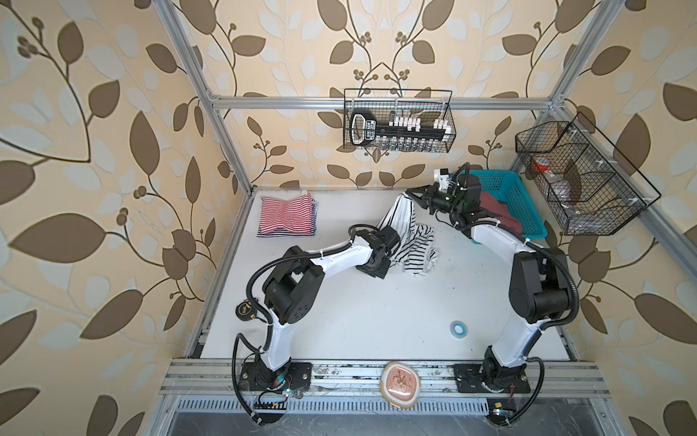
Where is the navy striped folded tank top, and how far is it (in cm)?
(315, 204), 116.0 cm
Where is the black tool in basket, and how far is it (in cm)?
(364, 128), 85.0 cm
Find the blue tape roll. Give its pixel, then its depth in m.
(458, 328), 0.845 m
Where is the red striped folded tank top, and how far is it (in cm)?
(296, 216), 109.8 cm
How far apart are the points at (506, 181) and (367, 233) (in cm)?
81.2
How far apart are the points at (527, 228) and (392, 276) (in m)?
0.557
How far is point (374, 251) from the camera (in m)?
0.658
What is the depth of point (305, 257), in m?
0.540
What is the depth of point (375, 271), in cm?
83.0
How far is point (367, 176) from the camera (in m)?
1.216
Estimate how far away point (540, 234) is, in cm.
94.3
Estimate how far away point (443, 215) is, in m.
0.804
